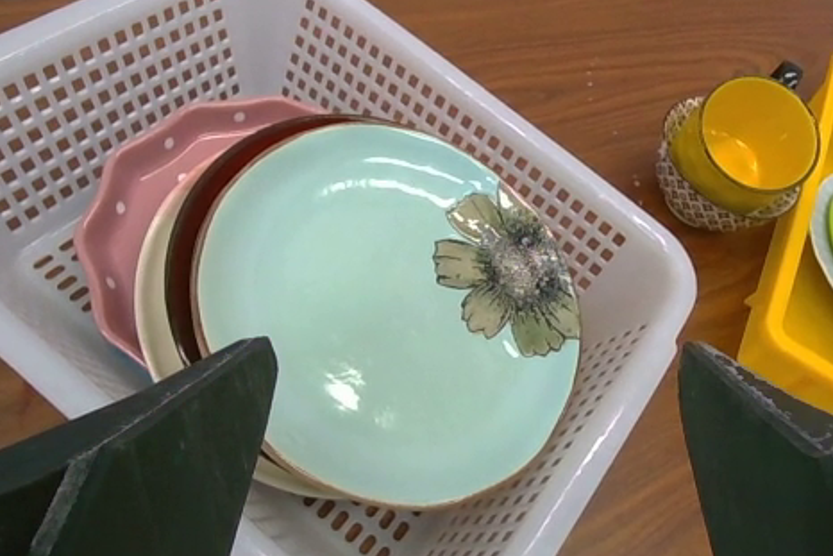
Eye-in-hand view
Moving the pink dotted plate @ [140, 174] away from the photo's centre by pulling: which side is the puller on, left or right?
Left
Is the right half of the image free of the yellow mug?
No
